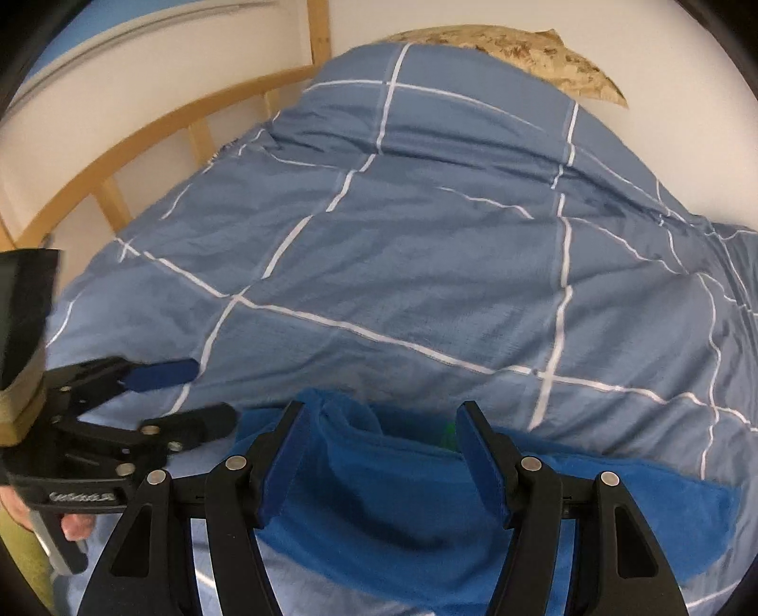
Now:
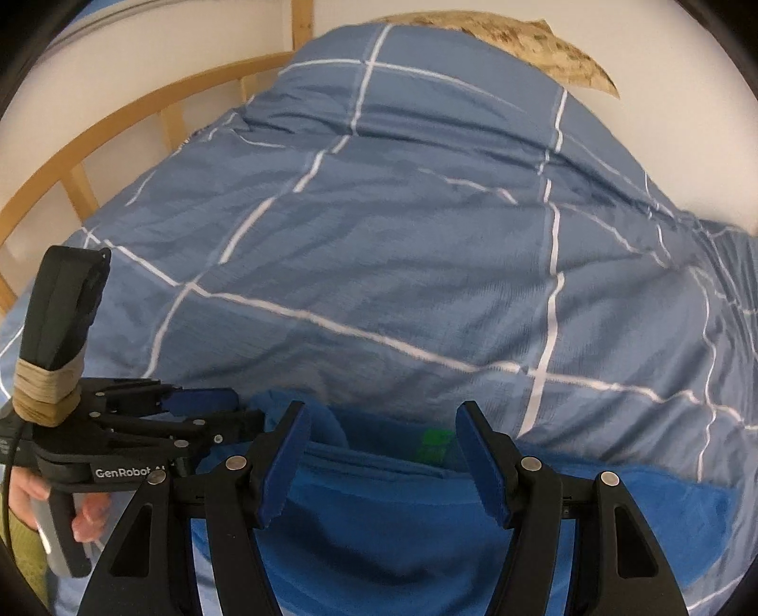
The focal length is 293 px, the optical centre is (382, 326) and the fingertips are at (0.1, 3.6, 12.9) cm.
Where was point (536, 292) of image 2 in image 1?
[547, 303]
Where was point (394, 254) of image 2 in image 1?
[421, 271]
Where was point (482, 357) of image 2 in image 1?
[498, 361]
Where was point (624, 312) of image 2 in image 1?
[629, 320]
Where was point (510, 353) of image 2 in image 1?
[522, 358]
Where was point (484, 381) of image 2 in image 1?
[499, 382]
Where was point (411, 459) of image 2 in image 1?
[437, 444]
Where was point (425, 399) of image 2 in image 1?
[448, 397]
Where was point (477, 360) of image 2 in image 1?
[494, 364]
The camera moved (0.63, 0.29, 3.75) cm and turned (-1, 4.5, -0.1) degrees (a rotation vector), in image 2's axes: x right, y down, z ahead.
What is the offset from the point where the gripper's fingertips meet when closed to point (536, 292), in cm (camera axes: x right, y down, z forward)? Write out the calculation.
In image 1: (547, 303)
Lens distortion: too large to triangulate
Depth ≈ 23.2 cm
Right of the camera ≈ 13.7 cm
Down from the camera ≈ -3.1 cm
From the fingertips = (right, down, depth) − fingertips = (13.7, -3.1, 23.2) − (0.1, 3.6, 12.9) = (13.6, -6.7, 10.3) cm
Between the fingers? no
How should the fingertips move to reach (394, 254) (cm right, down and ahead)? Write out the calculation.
In image 1: (421, 271)
Lens distortion: small
With the camera's turn undone = (421, 271) rotated by (1, -4.5, 0.1) degrees = (398, 266)
Disparity in y = 266 − 254 = 12 px
Pixels from centre = 266 − 326 = -60 px
Depth = (focal length × move down − pixels from centre × move ahead) / disparity = (293 × 0.29 − (-60) × 3.75) / 12 = (84.97 − (-225)) / 12 = 309.97 / 12 = 25.8 cm
Right of the camera ≈ 1.1 cm
Down from the camera ≈ -6.5 cm
From the fingertips = (right, down, depth) − fingertips = (1.1, -6.5, 25.8) − (0.1, 3.6, 12.9) = (1.0, -10.1, 12.9) cm
Between the fingers? no
